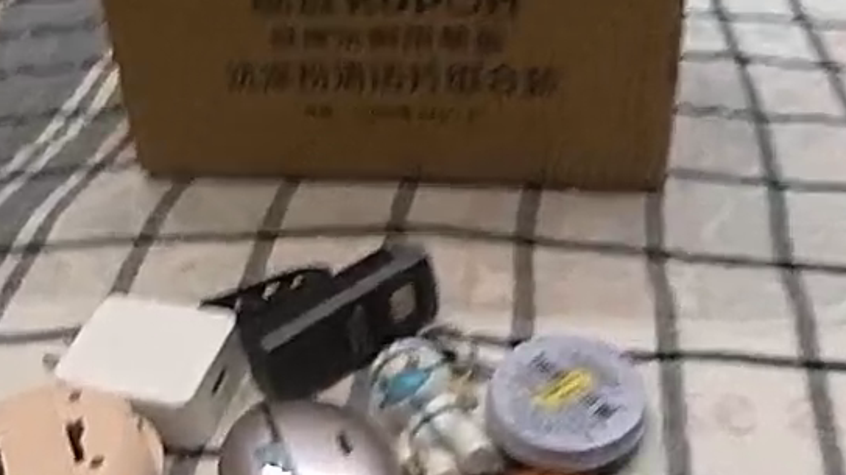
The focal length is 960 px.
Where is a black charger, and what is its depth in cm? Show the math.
Position in the image: (341, 323)
Opposite edges: (245, 355), (431, 266)
Size in pixels = √((431 - 245)² + (355 - 266)²) = 206 px
Actual size ≈ 7.0 cm
Depth = focal length × actual size / size in pixels = 960 × 7.0 / 206 = 32.6 cm
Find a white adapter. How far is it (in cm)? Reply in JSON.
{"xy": [147, 362], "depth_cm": 30.1}
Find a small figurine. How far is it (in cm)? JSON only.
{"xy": [435, 411], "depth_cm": 28.5}
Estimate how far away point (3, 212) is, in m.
0.409
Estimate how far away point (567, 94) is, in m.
0.360
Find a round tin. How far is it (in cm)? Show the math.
Position in the image: (563, 408)
Opposite edges: (486, 390), (645, 415)
Size in pixels = √((645 - 486)² + (415 - 390)²) = 161 px
Actual size ≈ 4.9 cm
Depth = focal length × actual size / size in pixels = 960 × 4.9 / 161 = 29.2 cm
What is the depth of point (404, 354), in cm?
29.4
